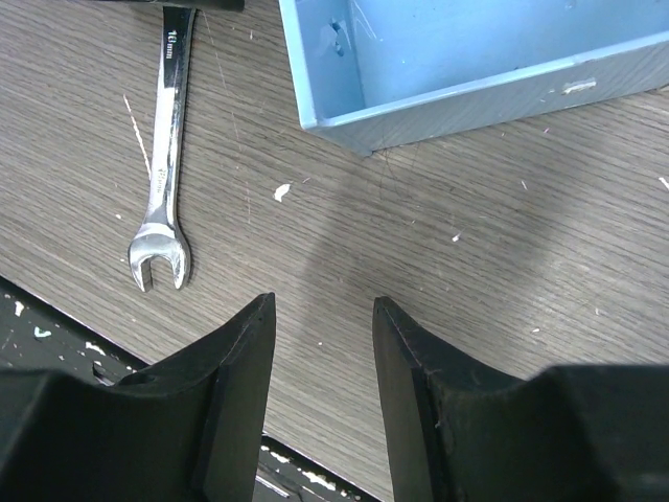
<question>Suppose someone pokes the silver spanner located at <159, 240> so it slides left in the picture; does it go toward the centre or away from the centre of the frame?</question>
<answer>away from the centre</answer>
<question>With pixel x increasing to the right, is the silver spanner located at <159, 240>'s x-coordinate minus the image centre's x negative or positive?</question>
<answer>negative</answer>
